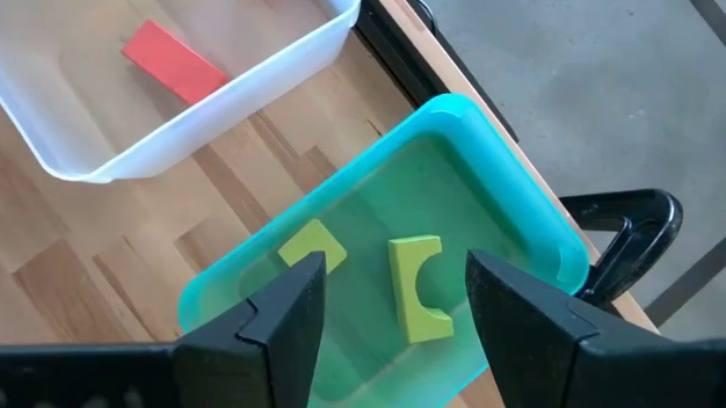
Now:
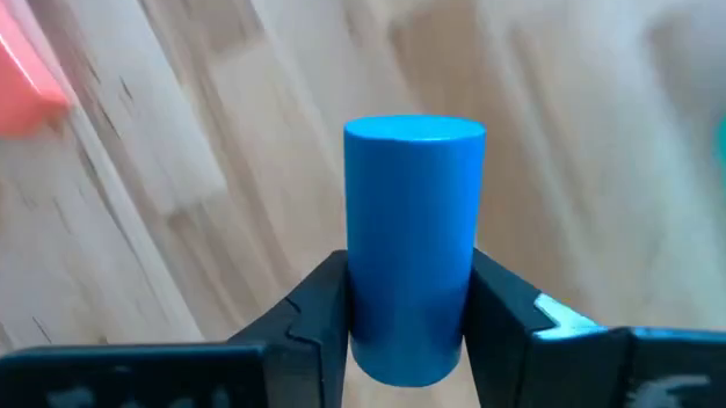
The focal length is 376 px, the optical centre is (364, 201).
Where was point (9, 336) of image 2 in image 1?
out of view
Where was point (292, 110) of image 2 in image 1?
out of view
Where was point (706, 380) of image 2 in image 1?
on the gripper
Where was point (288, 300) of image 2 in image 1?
on the gripper
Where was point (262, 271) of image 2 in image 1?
out of view
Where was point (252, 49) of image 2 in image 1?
out of view
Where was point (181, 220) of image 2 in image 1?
out of view
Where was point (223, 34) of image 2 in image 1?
out of view
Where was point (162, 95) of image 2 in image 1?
out of view
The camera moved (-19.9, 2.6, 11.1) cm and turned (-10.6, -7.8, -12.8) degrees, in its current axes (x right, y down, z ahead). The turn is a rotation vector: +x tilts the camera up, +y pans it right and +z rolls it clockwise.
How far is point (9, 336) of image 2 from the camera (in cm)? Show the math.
Match in image 1: out of view, so can't triangulate
Estimated depth ≈ 18.0 cm
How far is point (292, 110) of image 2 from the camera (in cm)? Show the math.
Match in image 1: out of view, so can't triangulate
Estimated depth ≈ 16.1 cm
